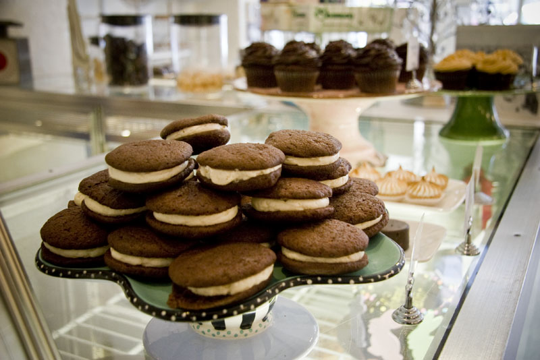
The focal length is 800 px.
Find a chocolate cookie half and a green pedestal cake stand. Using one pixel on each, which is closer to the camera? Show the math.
Chocolate cookie half: pixel (219, 275), depth ~ 65.8 cm
Green pedestal cake stand: pixel (476, 116), depth ~ 131.8 cm
Comparison: 65.8 < 131.8
Closer to the camera: chocolate cookie half
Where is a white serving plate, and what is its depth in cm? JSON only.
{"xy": [441, 205], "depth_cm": 96.4}
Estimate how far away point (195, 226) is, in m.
0.69
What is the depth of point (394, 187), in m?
0.98
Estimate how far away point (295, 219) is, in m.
0.71
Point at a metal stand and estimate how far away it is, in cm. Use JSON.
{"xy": [408, 308], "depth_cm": 78.4}
